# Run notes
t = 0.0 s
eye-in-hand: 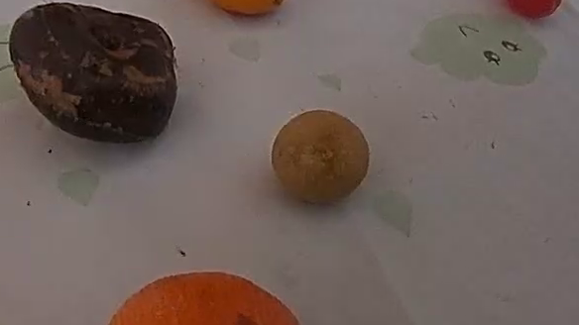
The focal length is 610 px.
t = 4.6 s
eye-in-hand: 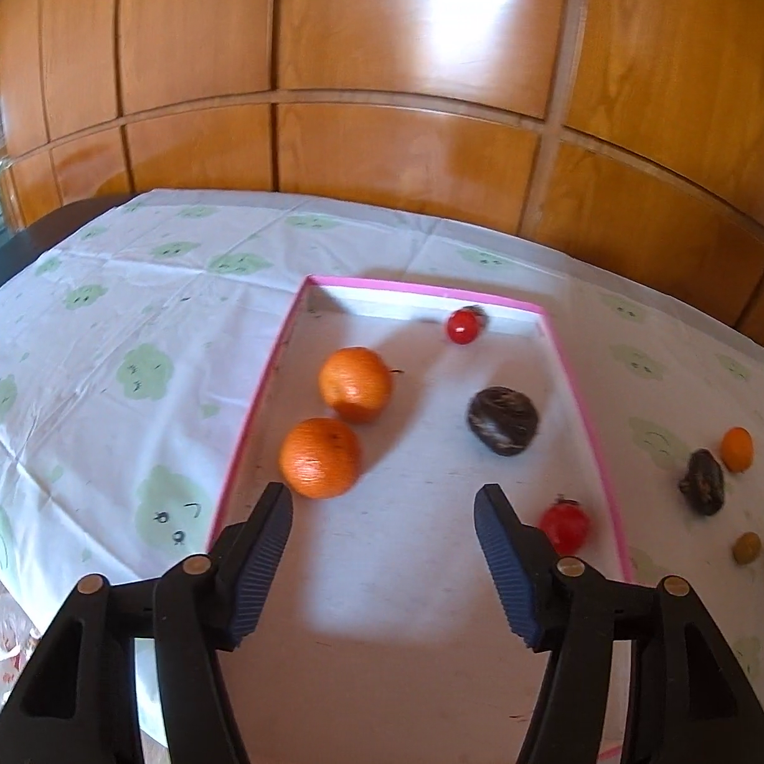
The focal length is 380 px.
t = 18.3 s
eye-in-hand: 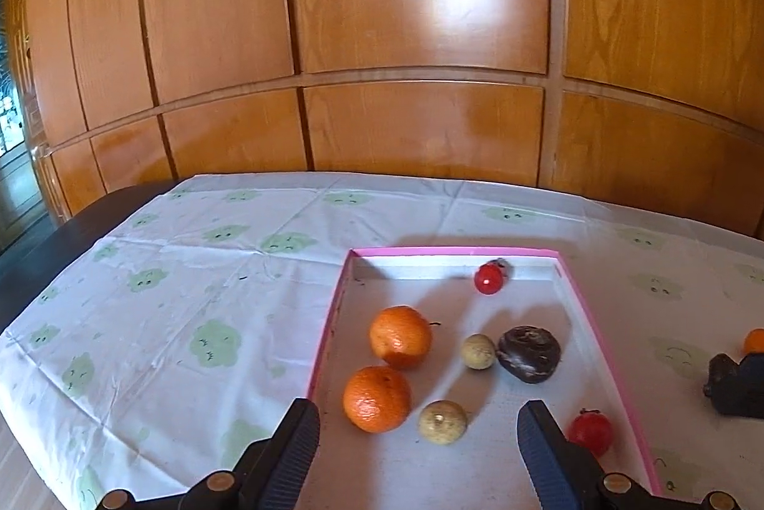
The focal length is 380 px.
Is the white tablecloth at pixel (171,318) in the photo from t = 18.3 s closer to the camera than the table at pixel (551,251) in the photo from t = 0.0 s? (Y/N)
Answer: N.
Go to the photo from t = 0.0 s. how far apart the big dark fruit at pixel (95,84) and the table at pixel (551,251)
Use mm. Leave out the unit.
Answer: 131
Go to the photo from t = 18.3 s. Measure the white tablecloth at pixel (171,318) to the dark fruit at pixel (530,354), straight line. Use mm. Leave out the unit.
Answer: 320
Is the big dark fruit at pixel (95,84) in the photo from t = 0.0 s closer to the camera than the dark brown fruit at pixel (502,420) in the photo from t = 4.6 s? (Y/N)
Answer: Y.
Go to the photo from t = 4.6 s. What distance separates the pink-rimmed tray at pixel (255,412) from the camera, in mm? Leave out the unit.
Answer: 187
